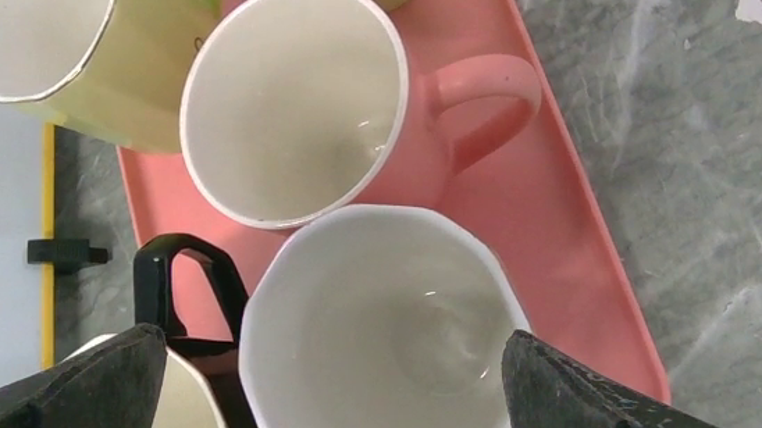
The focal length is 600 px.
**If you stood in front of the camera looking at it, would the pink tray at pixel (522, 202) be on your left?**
yes

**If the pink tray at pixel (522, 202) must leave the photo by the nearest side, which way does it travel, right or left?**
right

